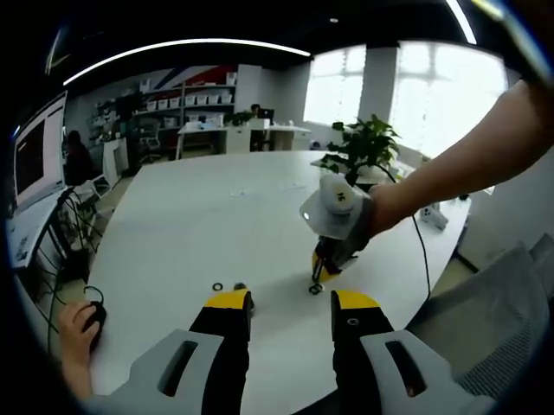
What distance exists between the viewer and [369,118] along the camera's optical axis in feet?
8.463

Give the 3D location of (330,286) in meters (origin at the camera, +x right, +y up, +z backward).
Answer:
(0.080, -0.147, -0.323)

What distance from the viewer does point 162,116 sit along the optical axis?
12.230 ft

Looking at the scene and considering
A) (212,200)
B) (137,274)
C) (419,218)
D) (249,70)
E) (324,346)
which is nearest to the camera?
(324,346)

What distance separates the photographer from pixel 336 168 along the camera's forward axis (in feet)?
2.899

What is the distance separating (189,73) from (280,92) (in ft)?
9.629

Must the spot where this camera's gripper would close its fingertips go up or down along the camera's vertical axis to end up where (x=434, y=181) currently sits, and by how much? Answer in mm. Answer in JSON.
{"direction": "up", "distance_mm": 89}

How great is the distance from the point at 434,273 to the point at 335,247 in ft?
1.098

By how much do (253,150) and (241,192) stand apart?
3126 mm

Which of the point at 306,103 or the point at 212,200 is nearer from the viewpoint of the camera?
the point at 212,200

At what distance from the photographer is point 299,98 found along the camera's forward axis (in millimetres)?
4261

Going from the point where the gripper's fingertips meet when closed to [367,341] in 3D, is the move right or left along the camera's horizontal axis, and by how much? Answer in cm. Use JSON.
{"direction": "right", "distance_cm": 3.4}

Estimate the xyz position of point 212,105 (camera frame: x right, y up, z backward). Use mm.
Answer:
(-2109, 2916, -4189)

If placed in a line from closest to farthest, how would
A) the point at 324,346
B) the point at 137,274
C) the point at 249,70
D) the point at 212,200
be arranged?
the point at 324,346, the point at 137,274, the point at 212,200, the point at 249,70

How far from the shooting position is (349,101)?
2948 millimetres

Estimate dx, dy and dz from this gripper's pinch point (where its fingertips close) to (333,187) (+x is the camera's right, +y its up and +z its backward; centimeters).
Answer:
(5.1, 7.5, -6.9)

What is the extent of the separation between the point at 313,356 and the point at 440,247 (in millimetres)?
534

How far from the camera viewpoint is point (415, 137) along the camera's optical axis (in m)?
1.983

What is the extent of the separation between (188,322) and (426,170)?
16.60 inches

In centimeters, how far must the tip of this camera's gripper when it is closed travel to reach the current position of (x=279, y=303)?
19.2

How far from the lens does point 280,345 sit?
0.216 meters

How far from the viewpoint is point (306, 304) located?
0.935 ft

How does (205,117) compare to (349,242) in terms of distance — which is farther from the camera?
(205,117)

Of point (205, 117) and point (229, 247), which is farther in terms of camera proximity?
point (205, 117)

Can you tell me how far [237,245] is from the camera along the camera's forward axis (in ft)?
1.307

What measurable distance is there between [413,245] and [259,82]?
5.850 m

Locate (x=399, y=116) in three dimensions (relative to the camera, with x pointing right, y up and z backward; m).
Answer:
(1.651, 1.392, -2.103)
